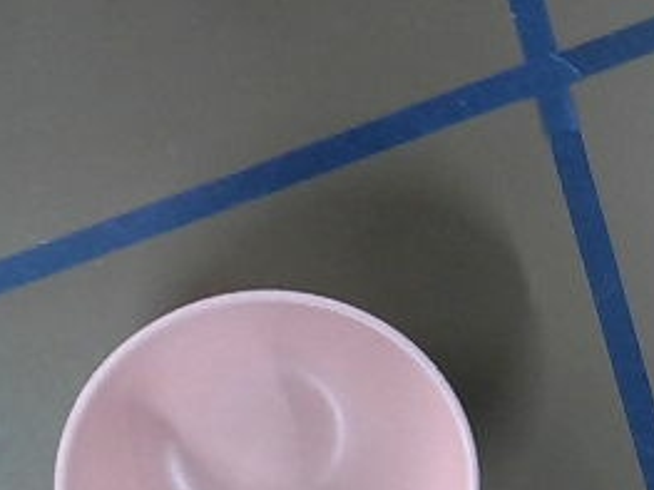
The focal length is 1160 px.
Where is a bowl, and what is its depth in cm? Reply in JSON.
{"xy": [264, 486], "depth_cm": 38.0}
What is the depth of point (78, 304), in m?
0.366
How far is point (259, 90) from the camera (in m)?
0.346
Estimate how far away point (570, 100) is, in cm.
34.7
